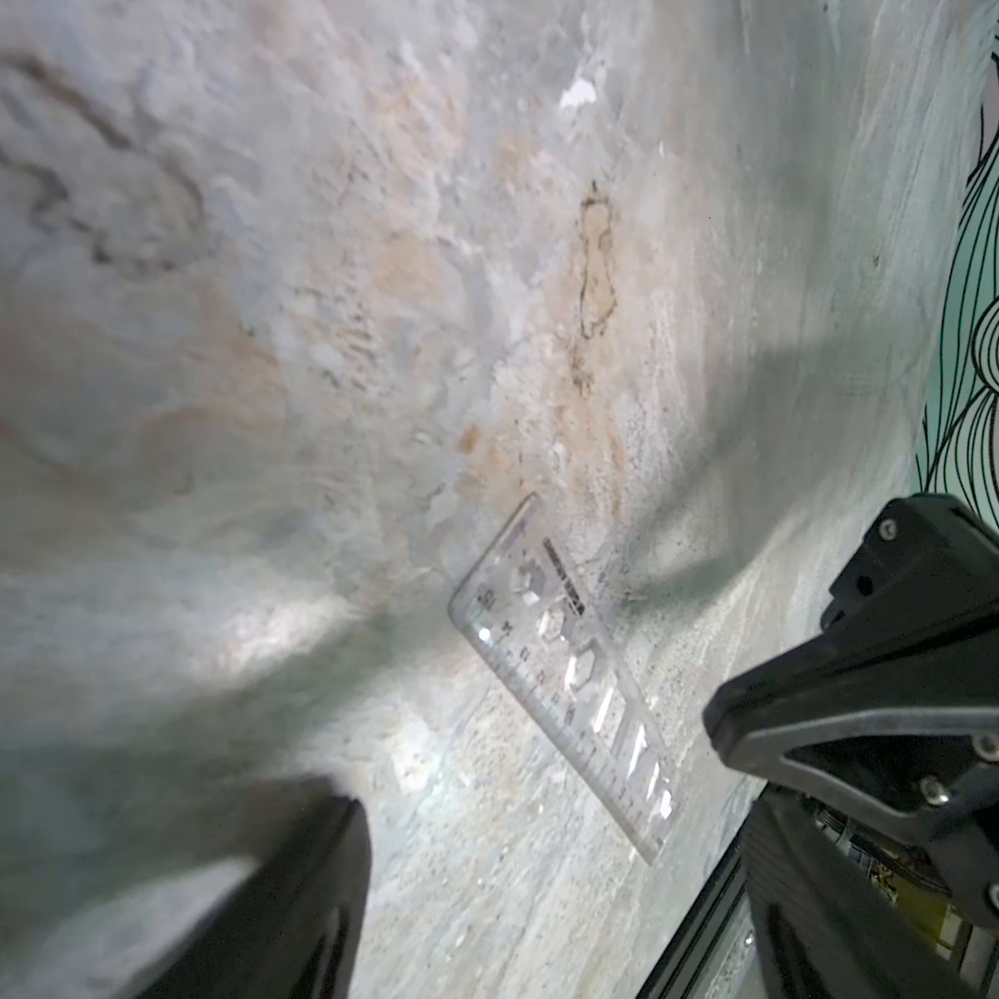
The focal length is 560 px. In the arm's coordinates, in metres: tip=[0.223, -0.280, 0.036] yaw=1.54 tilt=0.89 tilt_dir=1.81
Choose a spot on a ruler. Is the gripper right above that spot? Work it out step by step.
Ruler: pixel (524, 615)
Where the gripper would land: (441, 748)
Error right in the image: about 0.024 m
Error up in the image: about 0.019 m
Image right, in the arm's axes = (cos(yaw), sin(yaw)) = (cos(1.54), sin(1.54)) = (0.031, 1.000)
Image up, in the arm's axes = (-sin(yaw), cos(yaw)) = (-1.000, 0.031)
Move = error right * image right + error up * image up = 0.024 * (0.031, 1.000) + 0.019 * (-1.000, 0.031) = (-0.018, 0.025) m
Target = tip + move = (0.223, -0.280) + (-0.018, 0.025) = (0.205, -0.255) m
Length of the move = sqrt((-0.018)^2 + 0.025^2) = 0.031 m
Lined up (within 0.02 m)? 0.031 >= 0.02, so no
